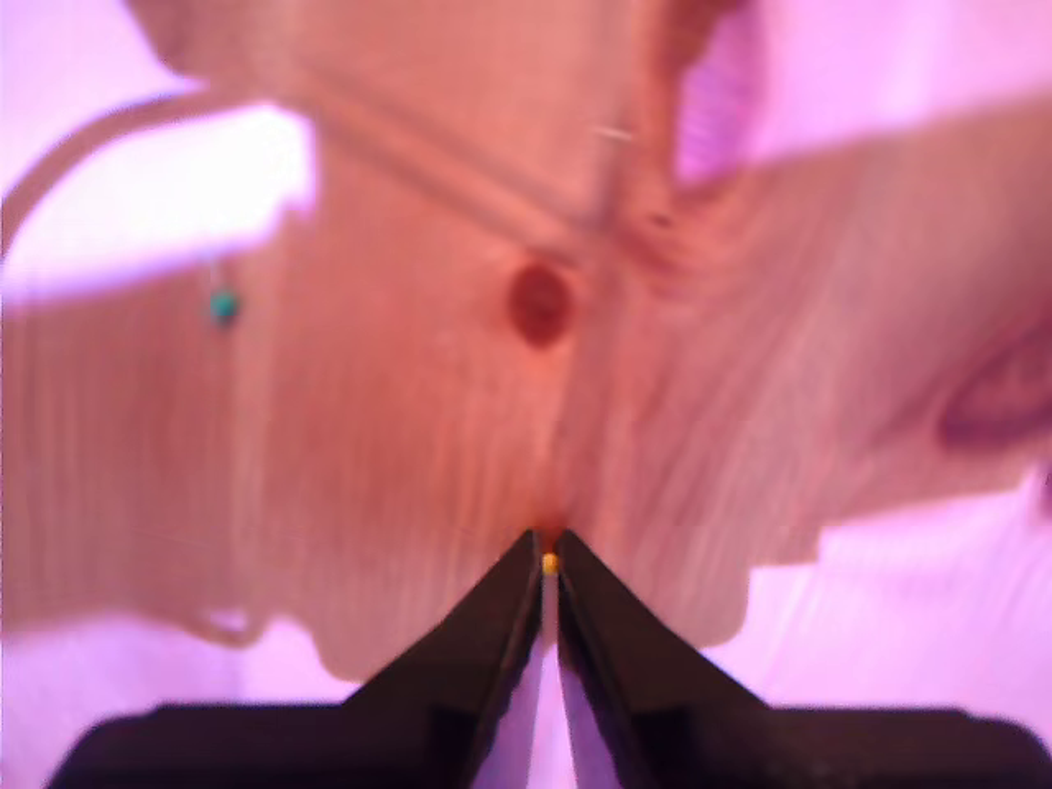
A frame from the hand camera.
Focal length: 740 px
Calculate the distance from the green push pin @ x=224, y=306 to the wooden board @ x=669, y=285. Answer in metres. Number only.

0.068

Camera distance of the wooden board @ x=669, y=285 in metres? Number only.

0.119

